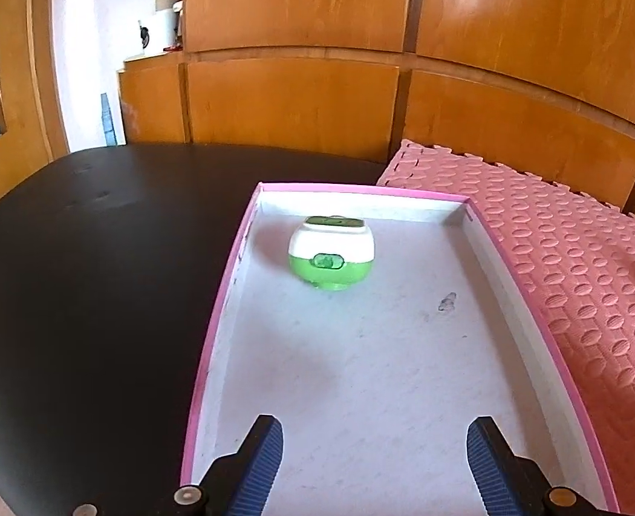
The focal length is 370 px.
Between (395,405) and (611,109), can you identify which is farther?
(611,109)

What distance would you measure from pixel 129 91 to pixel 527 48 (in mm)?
731

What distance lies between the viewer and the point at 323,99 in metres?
0.538

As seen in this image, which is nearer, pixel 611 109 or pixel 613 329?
pixel 613 329

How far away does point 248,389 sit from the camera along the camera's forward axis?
187 millimetres

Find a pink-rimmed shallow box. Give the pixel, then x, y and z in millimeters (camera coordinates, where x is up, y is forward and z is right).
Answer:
[522,289], at (-17, 220, 135)

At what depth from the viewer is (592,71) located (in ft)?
1.154

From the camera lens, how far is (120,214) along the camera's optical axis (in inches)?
16.90

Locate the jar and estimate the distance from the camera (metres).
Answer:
(332, 254), 0.213 metres

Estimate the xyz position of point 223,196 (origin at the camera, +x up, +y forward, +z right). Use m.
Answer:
(0.076, 0.437, -0.114)

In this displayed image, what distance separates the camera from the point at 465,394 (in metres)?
0.184

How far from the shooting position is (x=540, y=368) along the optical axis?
185 millimetres

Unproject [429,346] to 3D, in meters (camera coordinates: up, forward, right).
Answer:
(-0.053, 0.212, 0.067)

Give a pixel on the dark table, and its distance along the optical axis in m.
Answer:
(74, 265), 0.347 m

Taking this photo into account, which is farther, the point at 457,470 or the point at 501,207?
the point at 501,207

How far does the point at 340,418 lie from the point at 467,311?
119 millimetres

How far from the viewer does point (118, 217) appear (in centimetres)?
42.1

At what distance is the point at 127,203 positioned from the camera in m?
0.452

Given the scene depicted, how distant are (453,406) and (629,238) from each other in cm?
38.9

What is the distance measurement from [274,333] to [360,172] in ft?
1.057
